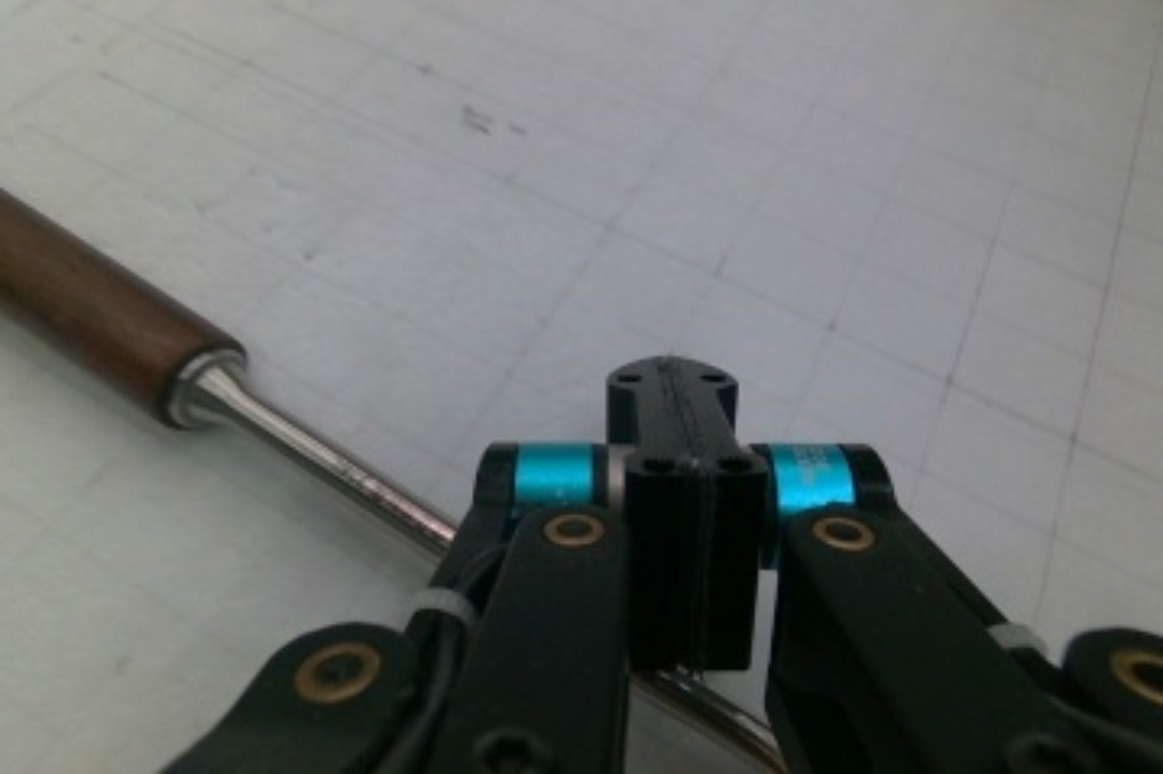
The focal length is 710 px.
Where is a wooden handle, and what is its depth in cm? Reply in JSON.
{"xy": [108, 318], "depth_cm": 11.1}
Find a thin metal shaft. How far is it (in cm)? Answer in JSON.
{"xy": [212, 399], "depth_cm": 11.3}
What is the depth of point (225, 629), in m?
0.105
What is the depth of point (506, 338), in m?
0.132
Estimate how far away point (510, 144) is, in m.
0.155
